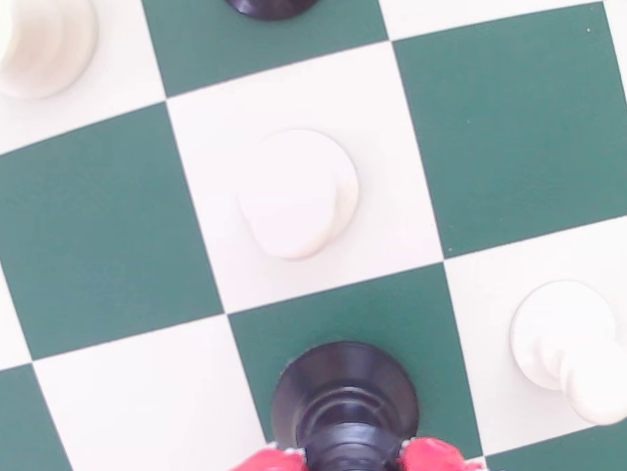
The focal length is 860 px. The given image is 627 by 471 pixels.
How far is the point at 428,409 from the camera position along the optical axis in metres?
0.144

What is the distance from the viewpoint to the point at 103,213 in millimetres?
139

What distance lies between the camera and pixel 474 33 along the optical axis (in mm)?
132

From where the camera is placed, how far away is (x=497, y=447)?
0.146m

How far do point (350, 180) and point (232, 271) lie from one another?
25mm

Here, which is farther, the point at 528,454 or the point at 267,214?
the point at 528,454

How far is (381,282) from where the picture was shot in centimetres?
14.0

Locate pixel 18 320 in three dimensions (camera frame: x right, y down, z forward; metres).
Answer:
(-0.052, 0.014, 0.143)

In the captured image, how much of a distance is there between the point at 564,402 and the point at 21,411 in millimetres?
99

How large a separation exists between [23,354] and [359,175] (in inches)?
2.64

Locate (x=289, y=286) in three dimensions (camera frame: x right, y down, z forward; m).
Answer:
(-0.004, 0.008, 0.141)

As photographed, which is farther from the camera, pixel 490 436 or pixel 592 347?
pixel 490 436

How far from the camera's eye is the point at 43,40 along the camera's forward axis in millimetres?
113

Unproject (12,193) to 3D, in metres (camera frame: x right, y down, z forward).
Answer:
(-0.052, -0.008, 0.139)

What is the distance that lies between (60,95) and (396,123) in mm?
56

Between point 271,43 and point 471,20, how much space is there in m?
0.032

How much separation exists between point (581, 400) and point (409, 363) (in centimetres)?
3.5

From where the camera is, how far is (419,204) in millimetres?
138

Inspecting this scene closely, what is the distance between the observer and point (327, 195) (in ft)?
0.372

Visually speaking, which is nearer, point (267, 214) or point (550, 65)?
point (267, 214)

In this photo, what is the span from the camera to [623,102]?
0.437ft
